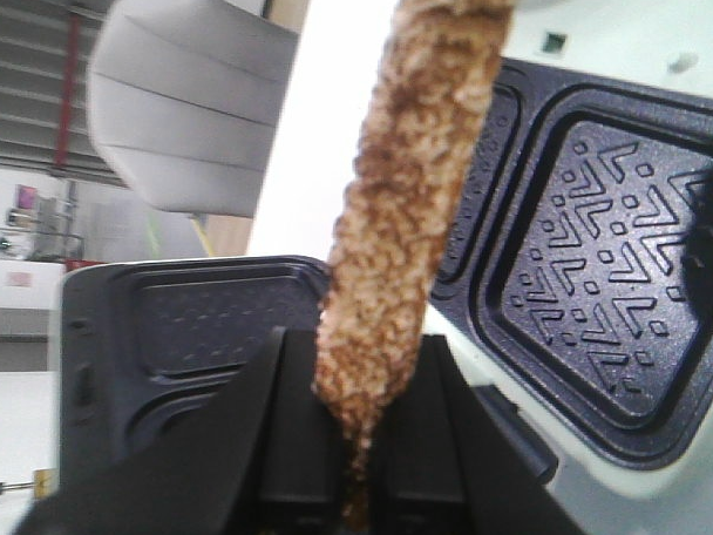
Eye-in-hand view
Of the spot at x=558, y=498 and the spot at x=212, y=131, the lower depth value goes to the spot at x=558, y=498.
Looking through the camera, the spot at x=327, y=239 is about 22 inches away.
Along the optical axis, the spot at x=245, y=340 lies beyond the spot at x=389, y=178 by 9 inches.
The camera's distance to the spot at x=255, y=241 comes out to 29 inches.
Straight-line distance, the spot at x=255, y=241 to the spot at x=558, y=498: 22 inches.
